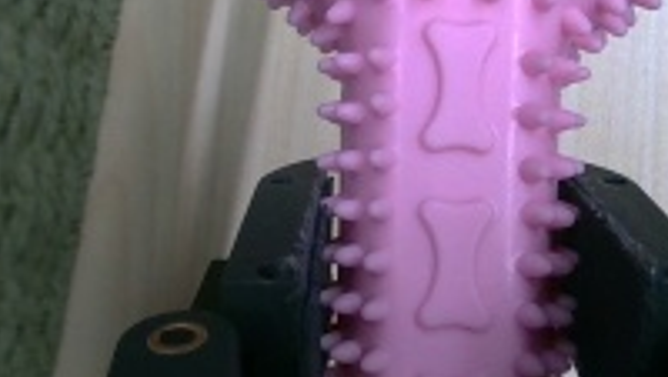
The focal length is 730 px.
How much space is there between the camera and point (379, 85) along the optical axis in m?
0.072

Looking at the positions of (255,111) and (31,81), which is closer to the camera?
(31,81)

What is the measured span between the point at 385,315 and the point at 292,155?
139 millimetres

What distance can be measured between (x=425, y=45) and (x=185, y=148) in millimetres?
148

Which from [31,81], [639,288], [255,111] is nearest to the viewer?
[639,288]

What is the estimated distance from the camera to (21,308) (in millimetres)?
183

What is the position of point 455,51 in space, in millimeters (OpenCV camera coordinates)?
(12, -13, 70)

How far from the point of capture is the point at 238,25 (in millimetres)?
211

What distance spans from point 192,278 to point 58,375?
0.046 m

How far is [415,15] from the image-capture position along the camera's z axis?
7.1 cm

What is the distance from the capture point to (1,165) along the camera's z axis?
0.163 m

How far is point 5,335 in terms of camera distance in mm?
176

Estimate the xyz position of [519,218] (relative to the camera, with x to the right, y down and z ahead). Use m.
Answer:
(0.019, 0.003, 0.072)

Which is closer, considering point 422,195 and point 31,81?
point 422,195

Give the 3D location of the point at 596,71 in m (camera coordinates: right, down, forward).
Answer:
(0.076, -0.034, 0.206)

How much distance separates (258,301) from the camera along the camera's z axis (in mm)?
70

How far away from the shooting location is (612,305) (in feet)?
0.240

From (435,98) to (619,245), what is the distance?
0.080 ft

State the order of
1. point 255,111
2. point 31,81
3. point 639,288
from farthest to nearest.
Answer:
point 255,111, point 31,81, point 639,288

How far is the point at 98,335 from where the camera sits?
20.9 centimetres

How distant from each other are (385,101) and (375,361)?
26mm

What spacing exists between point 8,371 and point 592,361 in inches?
5.94
